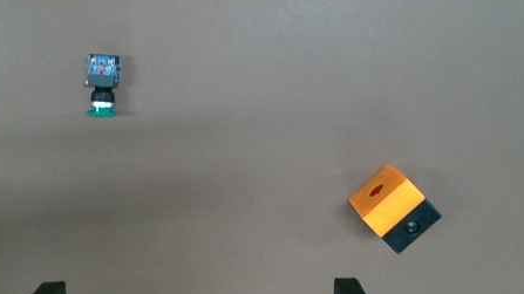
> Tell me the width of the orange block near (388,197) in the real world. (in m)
0.072m
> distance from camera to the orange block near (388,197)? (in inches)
21.1in
